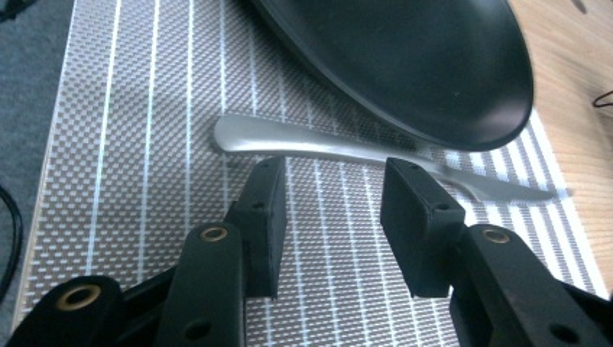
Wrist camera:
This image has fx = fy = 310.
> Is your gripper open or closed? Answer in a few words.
It is open.
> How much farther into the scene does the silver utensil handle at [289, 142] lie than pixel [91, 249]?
Estimated 4.2 cm.
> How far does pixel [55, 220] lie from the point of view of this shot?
Roughly 8.8 cm.
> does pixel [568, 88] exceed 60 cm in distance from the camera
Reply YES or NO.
NO
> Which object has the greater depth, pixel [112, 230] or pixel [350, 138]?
Looks like pixel [350, 138].
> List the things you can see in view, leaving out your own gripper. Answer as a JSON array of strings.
["black dish", "silver knife", "grey and white striped woven placemat", "light wooden surface", "dark grey fabric-like surface", "black cable"]
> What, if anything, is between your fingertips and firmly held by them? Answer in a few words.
Nothing is firmly held.
